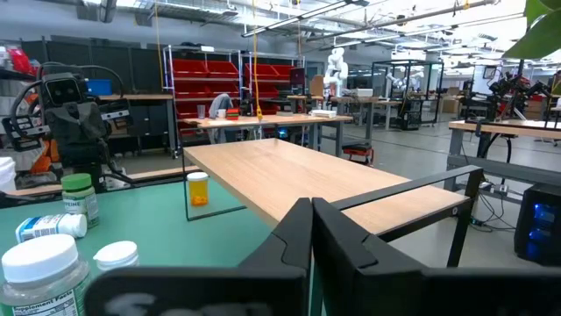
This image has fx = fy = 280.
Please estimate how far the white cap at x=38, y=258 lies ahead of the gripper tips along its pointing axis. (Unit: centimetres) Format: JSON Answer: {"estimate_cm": 9.6}
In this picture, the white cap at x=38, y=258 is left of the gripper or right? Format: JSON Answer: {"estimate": "left"}
